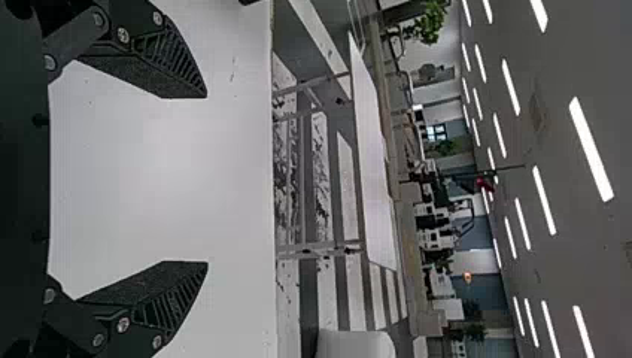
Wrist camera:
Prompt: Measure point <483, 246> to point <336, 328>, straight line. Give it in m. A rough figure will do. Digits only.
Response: 10.38

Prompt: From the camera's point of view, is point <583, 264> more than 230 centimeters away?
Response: yes

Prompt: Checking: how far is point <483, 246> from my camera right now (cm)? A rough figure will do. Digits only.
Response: 1141

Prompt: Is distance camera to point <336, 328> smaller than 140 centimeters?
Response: no

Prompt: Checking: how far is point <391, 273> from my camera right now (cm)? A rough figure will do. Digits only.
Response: 524

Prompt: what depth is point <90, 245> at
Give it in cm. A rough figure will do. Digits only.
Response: 31

